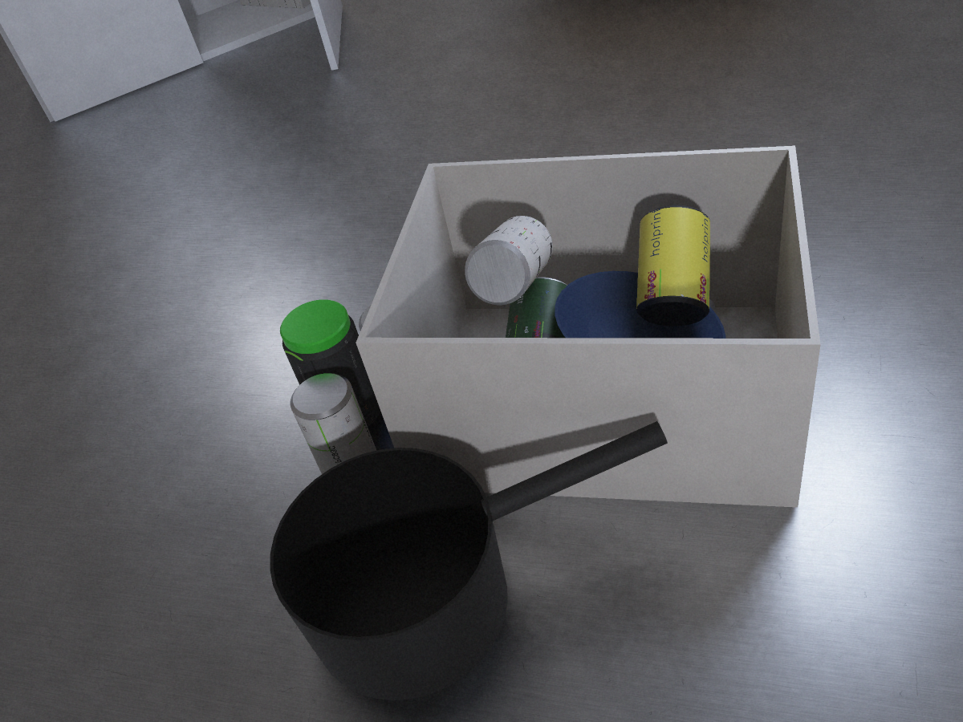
**Question:** Judging from the image, how far is the jar at pixel <327, 349> from the can at pixel <331, 419>? Reply in plain English.
**Answer:** Going straight from the jar at pixel <327, 349> to the can at pixel <331, 419> covers 0.086 metres.

**Question:** Please tell me the depth of the jar at pixel <327, 349> as seen from the camera. Reply in plain English.
**Answer:** The jar at pixel <327, 349> appears at a camera distance of 0.930 metres.

**Question:** In this picture, how far from the camera is the can at pixel <331, 419>? Reply in plain English.
**Answer:** In this image, the depth of the can at pixel <331, 419> is roughly 0.884 metres.

